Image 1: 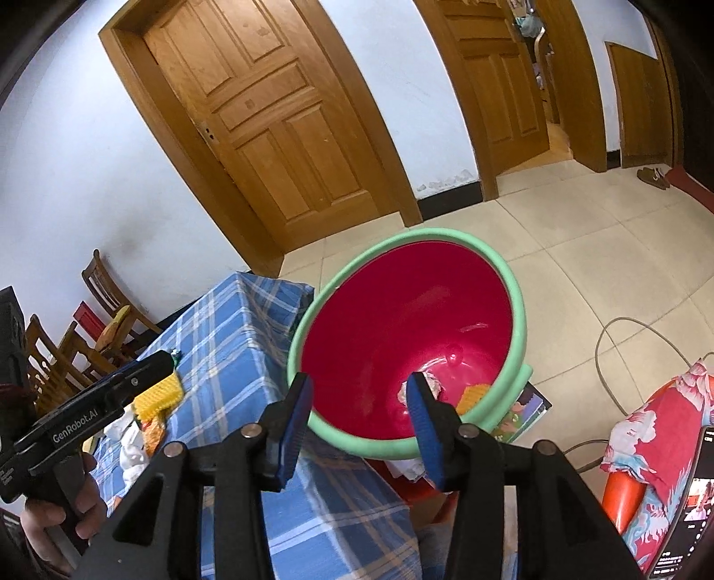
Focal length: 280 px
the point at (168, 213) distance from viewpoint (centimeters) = 118.9
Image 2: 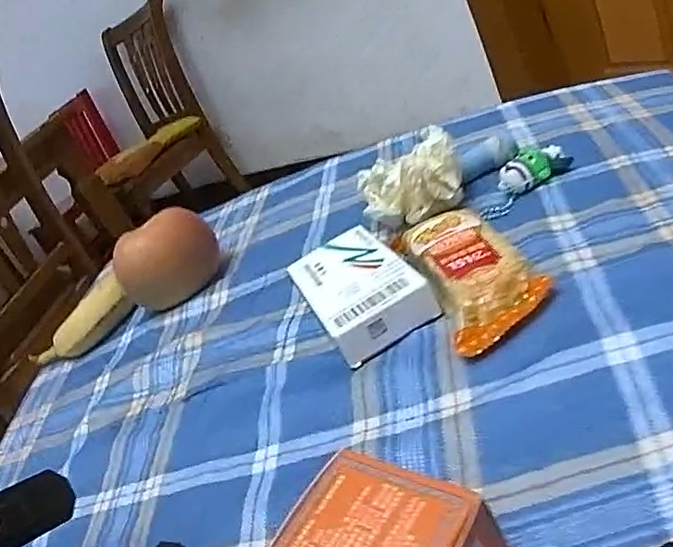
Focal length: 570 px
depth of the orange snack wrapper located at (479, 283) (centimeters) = 23.1
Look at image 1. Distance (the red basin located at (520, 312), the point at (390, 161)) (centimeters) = 113.4
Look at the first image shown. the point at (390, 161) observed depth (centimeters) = 110.6
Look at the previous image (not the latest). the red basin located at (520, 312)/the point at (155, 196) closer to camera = red basin located at (520, 312)
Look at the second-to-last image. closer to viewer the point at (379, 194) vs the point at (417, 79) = point at (417, 79)
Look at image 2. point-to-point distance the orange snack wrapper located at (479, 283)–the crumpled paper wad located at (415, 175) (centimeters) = 9.6
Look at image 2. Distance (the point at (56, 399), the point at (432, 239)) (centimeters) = 29.7
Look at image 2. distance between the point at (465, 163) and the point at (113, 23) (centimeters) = 205.0
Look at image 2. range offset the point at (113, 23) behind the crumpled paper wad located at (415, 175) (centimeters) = 161.5
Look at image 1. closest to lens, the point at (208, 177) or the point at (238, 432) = point at (238, 432)
